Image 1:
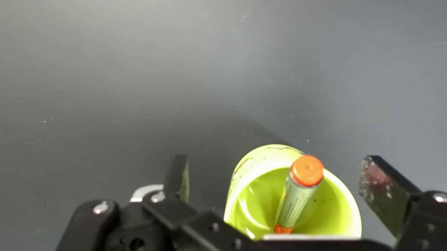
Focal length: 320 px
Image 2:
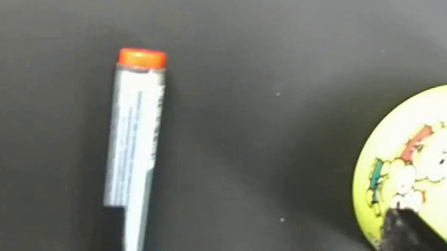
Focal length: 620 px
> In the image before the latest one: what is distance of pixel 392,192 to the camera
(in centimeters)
About 13.4 cm.
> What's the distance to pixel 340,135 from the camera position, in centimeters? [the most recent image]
About 26.5 cm.
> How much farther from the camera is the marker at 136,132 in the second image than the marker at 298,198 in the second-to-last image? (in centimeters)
3.8 cm.
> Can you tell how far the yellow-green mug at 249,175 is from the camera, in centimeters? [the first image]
About 21.3 cm.
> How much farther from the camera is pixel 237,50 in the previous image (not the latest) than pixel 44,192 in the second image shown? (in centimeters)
4.7 cm.
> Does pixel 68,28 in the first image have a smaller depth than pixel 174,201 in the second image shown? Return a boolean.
False
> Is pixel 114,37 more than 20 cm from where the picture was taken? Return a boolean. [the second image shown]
True
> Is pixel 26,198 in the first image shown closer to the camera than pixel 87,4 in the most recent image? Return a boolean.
False
